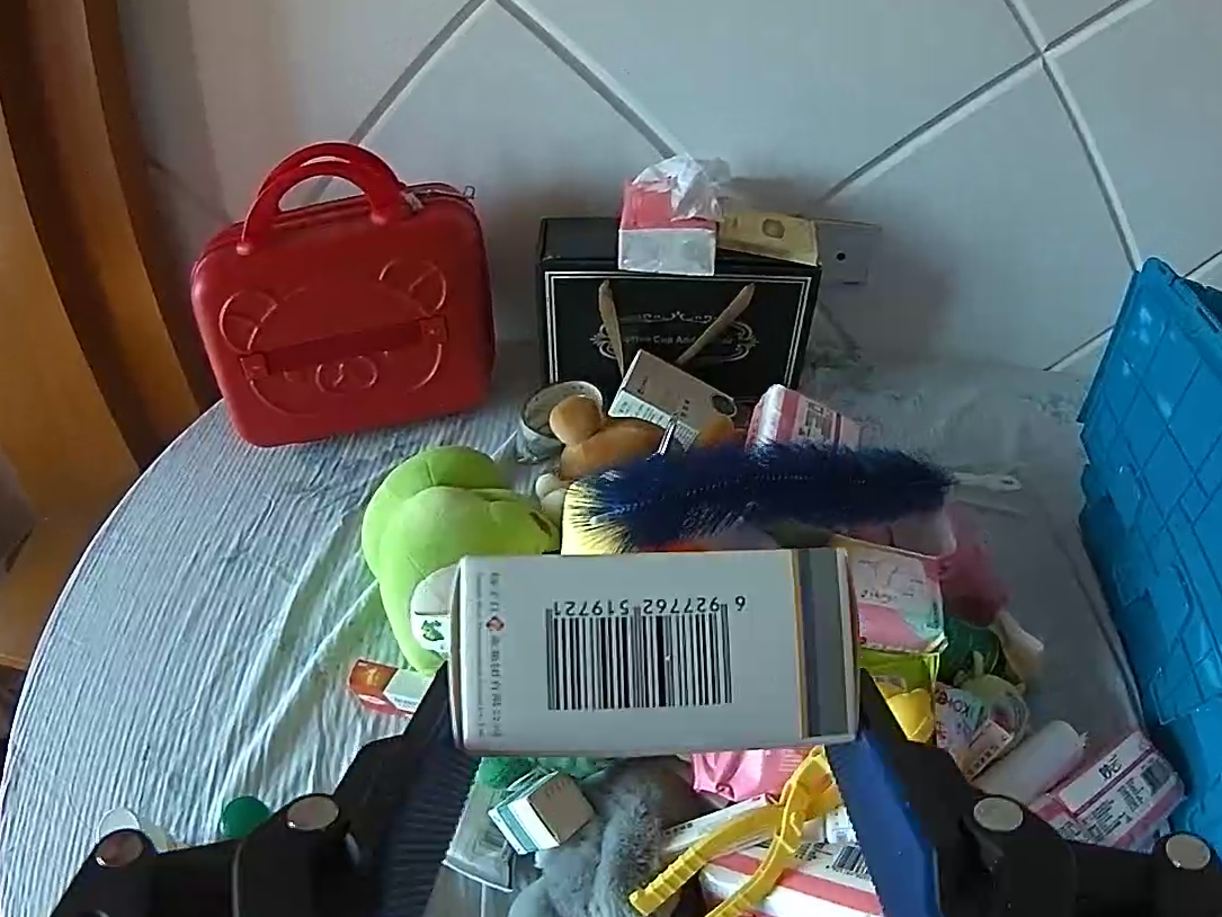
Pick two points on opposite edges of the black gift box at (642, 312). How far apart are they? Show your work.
Physical size ≈ 28.4 cm
Edge pixels: (538, 292), (806, 345)
Size in pixels = √((806 - 538)² + (345 - 292)²) = 273 px
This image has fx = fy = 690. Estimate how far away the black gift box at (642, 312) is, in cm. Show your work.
Distance from the camera = focal length × physical size / size in pixels = 690 × 28.4 / 273 = 71.8 cm
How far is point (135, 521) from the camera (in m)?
0.613
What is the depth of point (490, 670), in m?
0.096
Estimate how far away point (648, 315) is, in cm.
67.5
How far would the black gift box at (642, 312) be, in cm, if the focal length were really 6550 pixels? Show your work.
Distance from the camera = focal length × physical size / size in pixels = 6550 × 28.4 / 273 = 681.4 cm
